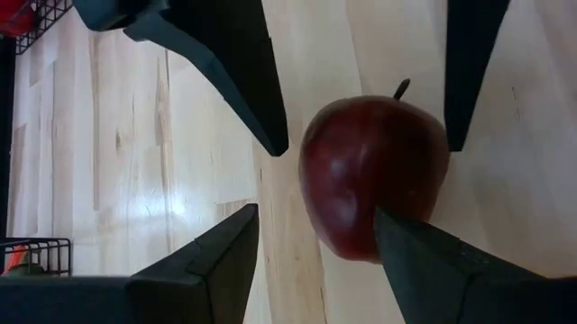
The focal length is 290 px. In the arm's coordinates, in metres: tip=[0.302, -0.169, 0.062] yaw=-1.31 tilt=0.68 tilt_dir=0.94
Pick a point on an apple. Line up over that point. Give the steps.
Apple: at (374, 175)
Where the gripper would land: (330, 215)
Gap right in the picture ≈ 0.019 m
Gap up in the picture ≈ 0.014 m
Picture right, in the arm's axes = (cos(yaw), sin(yaw)) = (cos(-1.31), sin(-1.31)) = (0.258, -0.966)
Picture up, in the arm's axes = (-sin(yaw), cos(yaw)) = (0.966, 0.258)
Move = gap right × picture right + gap up × picture up = 0.019 × (0.258, -0.966) + 0.014 × (0.966, 0.258) = (0.018, -0.015) m
New position = tip + move = (0.302, -0.169) + (0.018, -0.015) = (0.320, -0.184) m
Length of the move = √(0.018² + (-0.015)²) = 0.023 m
Lined up to begin with (within 0.02 m)? 0.023 ≥ 0.02, so no
